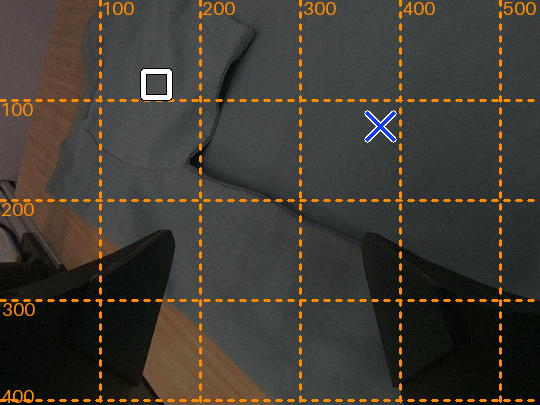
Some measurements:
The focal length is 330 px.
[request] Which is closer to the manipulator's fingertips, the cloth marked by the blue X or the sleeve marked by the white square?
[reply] The cloth.
